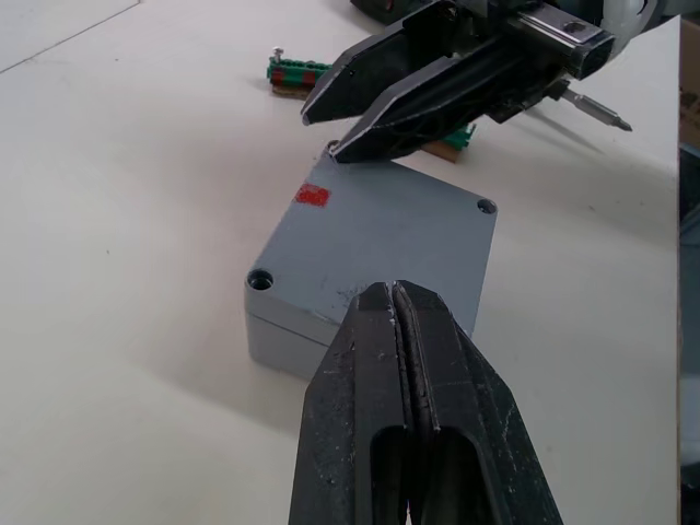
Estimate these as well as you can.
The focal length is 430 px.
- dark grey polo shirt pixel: No dark grey polo shirt visible
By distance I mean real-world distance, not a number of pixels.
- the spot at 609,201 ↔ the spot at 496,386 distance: 10.3 inches
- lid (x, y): 383,234
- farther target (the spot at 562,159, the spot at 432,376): The spot at 562,159
